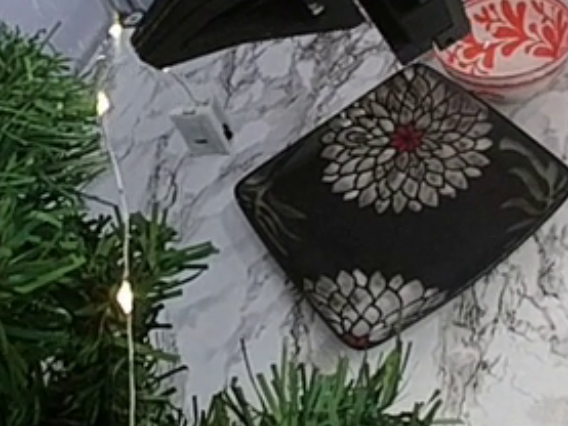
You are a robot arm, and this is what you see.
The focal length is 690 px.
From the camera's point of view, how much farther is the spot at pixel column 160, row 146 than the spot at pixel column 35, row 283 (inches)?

Seen from the camera, the spot at pixel column 160, row 146 lies further off than the spot at pixel column 35, row 283 by about 20 in.

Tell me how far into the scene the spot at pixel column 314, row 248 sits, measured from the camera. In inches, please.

The estimated depth of the spot at pixel column 314, row 248 from the camera is 19 in.

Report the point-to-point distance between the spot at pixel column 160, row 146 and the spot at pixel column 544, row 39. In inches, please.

distance from the spot at pixel column 160, row 146 to the spot at pixel column 544, row 39 is roughly 14 in

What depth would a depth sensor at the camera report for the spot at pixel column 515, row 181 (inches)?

The camera sees the spot at pixel column 515, row 181 at a depth of 18 in.

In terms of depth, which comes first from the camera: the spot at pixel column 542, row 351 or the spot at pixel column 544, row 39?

From the camera's viewpoint, the closer of the spot at pixel column 542, row 351 and the spot at pixel column 544, row 39 is the spot at pixel column 542, row 351.

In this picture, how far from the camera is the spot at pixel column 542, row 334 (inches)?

In camera coordinates, the spot at pixel column 542, row 334 has a depth of 16 in.

